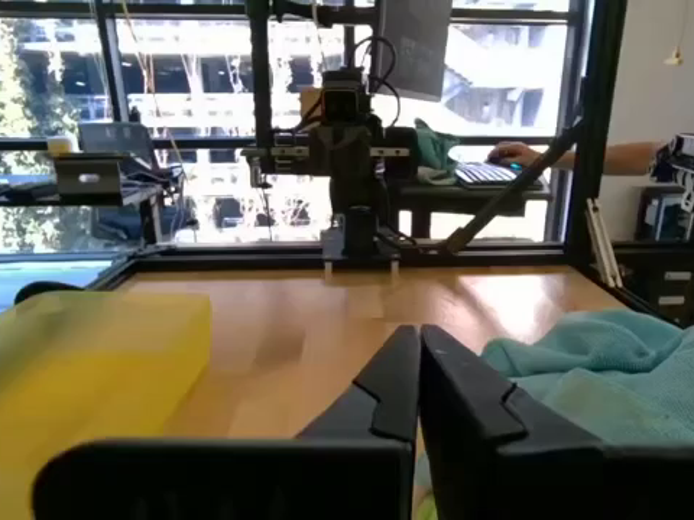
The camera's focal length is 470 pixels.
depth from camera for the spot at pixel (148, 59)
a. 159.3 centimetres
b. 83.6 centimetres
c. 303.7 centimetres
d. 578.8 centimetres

c. 303.7 centimetres

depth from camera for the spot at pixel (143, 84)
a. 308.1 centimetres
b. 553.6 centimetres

a. 308.1 centimetres

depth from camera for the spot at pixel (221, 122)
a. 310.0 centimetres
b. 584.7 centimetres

a. 310.0 centimetres

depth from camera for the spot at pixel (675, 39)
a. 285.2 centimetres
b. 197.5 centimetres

a. 285.2 centimetres

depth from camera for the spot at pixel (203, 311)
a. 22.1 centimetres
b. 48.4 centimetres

b. 48.4 centimetres

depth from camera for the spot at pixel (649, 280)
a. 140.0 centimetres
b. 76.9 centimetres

b. 76.9 centimetres

